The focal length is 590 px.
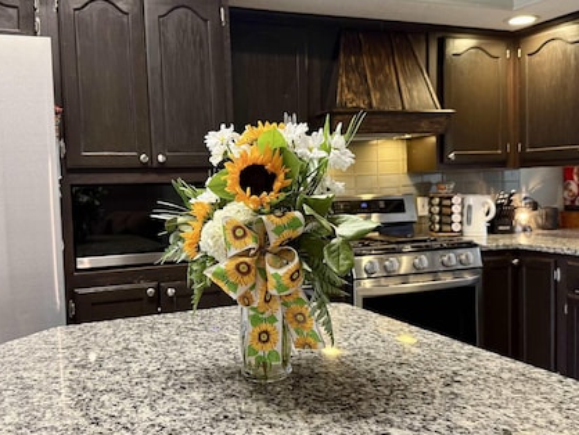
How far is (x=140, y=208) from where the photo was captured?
268cm

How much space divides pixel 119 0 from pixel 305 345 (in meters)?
2.06

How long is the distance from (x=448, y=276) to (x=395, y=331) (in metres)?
1.81

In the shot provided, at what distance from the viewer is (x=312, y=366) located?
112 cm

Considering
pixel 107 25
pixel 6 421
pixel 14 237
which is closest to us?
pixel 6 421

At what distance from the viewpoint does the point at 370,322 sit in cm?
149

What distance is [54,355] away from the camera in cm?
125

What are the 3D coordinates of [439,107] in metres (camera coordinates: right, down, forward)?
(0.87, -0.64, 3.46)

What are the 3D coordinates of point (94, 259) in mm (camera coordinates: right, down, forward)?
(-824, 179, 2519)

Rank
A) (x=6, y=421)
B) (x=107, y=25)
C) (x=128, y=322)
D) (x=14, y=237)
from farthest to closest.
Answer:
1. (x=107, y=25)
2. (x=14, y=237)
3. (x=128, y=322)
4. (x=6, y=421)

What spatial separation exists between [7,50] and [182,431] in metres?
1.70

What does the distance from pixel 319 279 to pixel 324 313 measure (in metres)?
0.06

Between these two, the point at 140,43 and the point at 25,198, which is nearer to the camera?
the point at 25,198

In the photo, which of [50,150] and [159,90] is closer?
[50,150]

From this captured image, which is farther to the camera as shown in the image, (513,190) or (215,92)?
(513,190)

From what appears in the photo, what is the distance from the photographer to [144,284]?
2.56 m

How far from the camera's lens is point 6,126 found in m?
2.05

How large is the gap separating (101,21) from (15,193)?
0.88 metres

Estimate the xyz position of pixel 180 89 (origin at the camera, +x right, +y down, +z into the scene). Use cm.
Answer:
(-48, -56, 262)

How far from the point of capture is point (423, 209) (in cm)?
373

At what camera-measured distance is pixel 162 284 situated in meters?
2.58

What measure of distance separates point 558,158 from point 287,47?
1692 mm

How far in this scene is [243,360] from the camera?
108 centimetres
